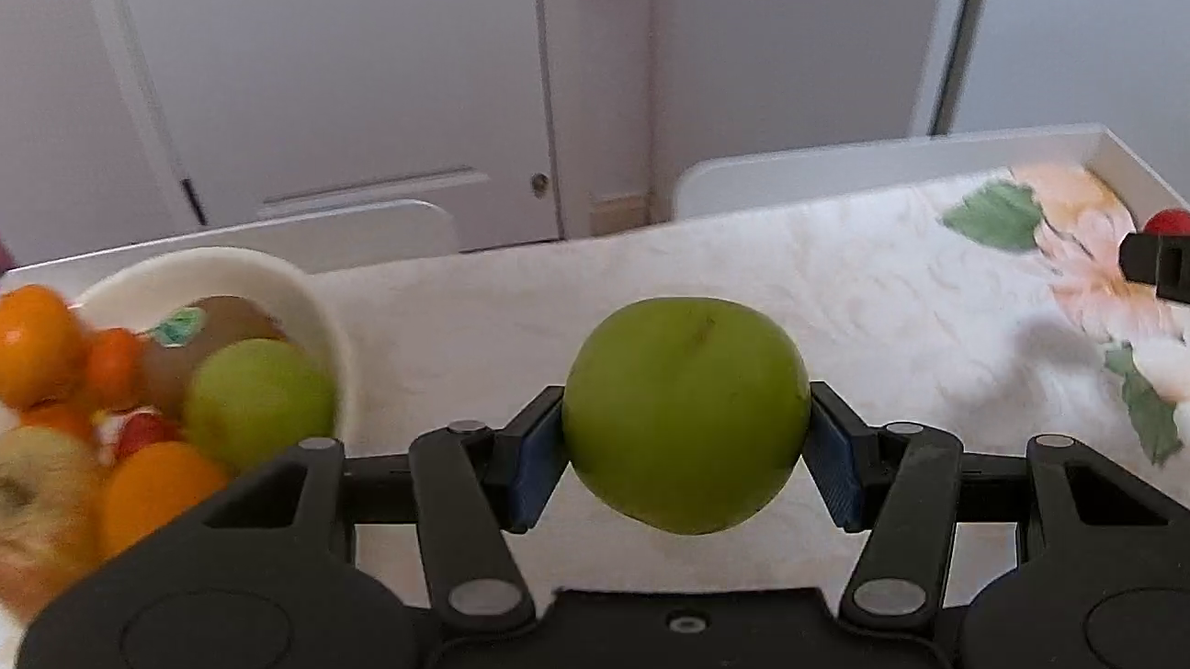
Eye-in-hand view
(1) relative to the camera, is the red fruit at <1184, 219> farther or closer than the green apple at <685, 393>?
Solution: Farther.
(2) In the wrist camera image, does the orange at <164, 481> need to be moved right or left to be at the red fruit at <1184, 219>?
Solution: Right.
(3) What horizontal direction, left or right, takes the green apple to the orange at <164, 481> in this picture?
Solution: Left.
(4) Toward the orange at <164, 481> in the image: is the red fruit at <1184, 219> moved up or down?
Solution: Down.
